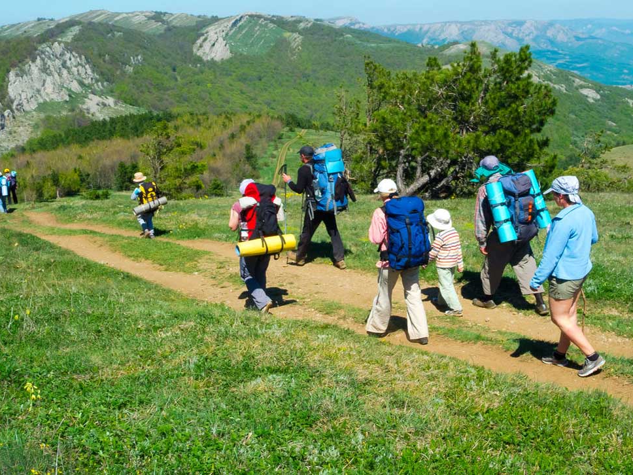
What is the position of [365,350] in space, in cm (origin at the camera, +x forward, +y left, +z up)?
(774, -63, -144)

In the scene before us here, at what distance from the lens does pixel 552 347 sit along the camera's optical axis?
8538 mm

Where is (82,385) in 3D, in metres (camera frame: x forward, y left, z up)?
(6.10, 2.25, -1.42)

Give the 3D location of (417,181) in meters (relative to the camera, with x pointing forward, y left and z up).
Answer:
(31.90, -5.39, 2.97)

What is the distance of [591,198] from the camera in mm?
25653

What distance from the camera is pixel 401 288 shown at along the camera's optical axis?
12.6 m

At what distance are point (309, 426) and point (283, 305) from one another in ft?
20.0

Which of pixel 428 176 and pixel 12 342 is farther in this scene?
pixel 428 176

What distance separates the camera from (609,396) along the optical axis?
20.5ft

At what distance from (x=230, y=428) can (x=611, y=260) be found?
10.9 meters

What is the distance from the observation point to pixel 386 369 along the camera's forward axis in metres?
6.96

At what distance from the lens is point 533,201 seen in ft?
31.4

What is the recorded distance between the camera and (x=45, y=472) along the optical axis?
4.57 meters

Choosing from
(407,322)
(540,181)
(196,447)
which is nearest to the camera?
(196,447)

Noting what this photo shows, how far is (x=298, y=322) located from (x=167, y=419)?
4.24 meters

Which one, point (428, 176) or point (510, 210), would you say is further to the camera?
point (428, 176)

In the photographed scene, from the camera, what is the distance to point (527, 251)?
10.1 metres

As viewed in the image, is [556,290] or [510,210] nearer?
[556,290]

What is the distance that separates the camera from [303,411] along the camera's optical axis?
5.69m

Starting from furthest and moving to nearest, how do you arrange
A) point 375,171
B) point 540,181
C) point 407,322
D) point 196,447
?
1. point 375,171
2. point 540,181
3. point 407,322
4. point 196,447

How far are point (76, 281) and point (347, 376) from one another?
792cm

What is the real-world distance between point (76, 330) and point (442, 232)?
17.5 feet

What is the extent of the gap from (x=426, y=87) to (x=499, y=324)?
76.9ft
